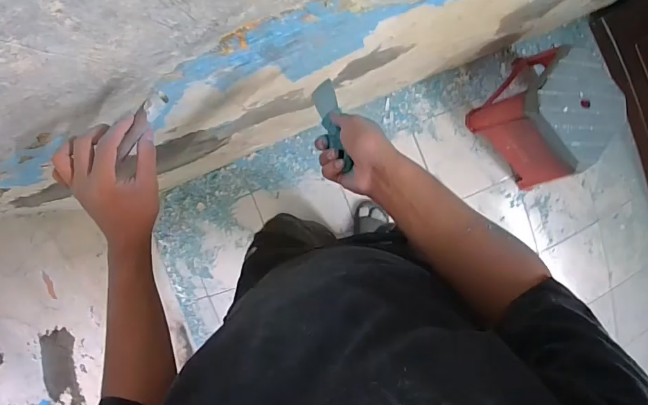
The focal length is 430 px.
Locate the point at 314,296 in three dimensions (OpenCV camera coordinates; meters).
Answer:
(-0.007, 0.080, 0.356)

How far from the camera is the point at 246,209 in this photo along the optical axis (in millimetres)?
1538

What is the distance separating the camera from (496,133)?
4.448ft

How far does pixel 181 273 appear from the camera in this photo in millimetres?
1554

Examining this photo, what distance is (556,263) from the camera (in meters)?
1.493

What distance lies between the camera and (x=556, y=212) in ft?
4.822

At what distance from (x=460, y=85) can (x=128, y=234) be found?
1.342m

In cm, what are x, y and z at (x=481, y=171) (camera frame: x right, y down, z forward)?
(57.1, -10.2, 146.5)

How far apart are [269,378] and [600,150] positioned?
3.735 feet

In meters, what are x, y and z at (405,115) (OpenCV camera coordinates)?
(0.294, -0.302, 1.477)

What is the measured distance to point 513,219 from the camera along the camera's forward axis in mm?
1481

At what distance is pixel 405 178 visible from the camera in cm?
45.4

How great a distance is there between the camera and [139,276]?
1.382 feet

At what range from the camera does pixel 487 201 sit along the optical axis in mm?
1486

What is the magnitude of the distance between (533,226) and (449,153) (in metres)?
0.440
